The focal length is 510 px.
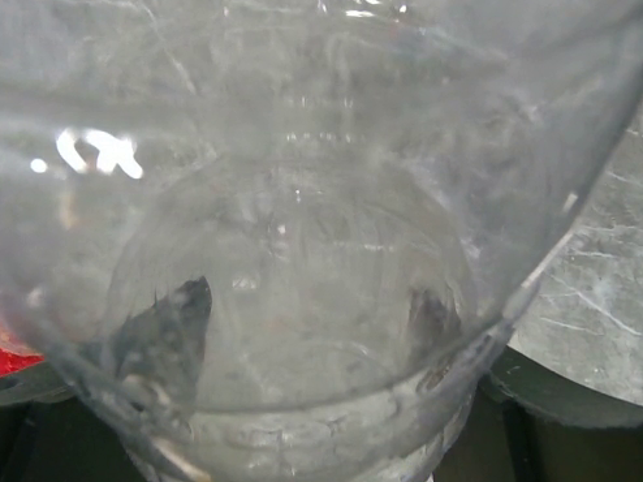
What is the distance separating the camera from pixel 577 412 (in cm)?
6.7

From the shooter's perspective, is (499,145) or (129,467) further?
(499,145)

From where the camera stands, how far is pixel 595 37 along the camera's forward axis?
268mm

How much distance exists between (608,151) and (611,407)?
24.5cm

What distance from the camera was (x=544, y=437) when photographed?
6.1cm

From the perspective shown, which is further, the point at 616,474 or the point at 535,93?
the point at 535,93

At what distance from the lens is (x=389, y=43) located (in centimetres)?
30.0

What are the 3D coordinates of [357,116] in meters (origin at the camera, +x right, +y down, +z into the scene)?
(0.021, -0.074, 0.301)

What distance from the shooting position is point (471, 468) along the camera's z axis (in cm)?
8.8

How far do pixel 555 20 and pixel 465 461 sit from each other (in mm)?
267

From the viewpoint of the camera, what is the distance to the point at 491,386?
0.265 feet

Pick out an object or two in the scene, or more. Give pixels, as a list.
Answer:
- clear bottle [309, 184]

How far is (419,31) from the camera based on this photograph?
29.7 centimetres

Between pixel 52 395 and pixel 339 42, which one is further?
pixel 339 42

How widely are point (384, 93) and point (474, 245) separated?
0.341ft

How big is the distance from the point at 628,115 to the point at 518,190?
0.070 metres

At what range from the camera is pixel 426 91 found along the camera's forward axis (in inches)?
11.76

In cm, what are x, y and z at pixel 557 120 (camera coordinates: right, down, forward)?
(12.9, -6.6, 27.3)
